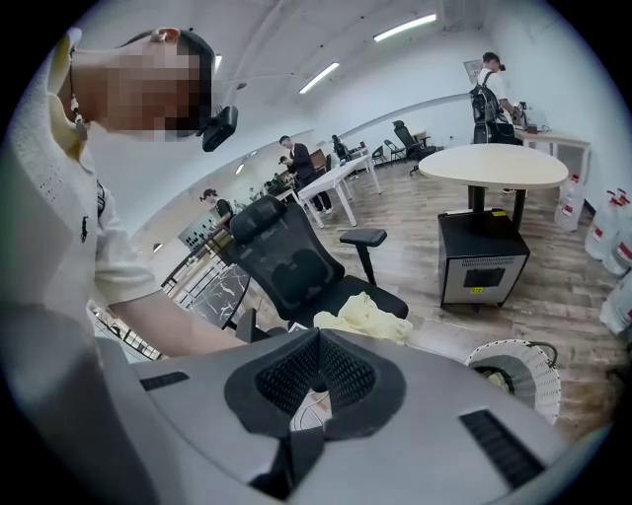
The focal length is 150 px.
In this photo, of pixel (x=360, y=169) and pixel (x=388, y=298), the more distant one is pixel (x=360, y=169).
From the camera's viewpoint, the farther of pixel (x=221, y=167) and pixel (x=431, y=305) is pixel (x=221, y=167).
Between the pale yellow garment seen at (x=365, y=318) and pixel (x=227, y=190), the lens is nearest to the pale yellow garment seen at (x=365, y=318).
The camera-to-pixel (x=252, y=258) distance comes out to 85 cm.
